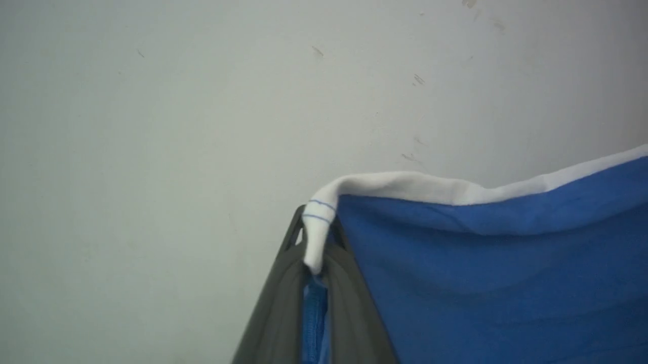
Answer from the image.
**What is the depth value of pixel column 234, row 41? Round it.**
~0.27 m

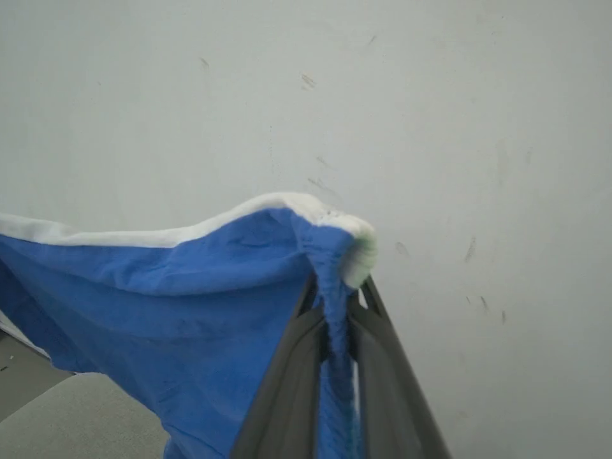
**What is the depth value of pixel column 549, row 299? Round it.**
~0.24 m

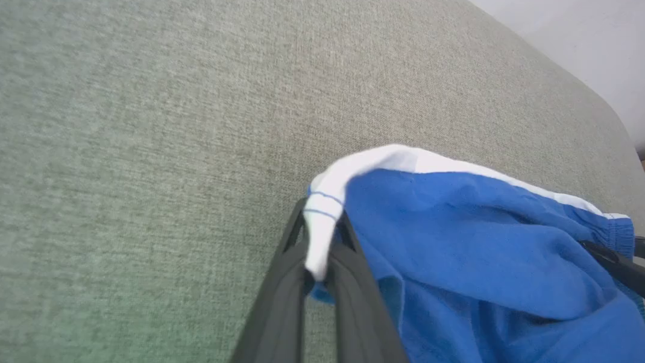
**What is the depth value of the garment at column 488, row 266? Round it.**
~0.13 m

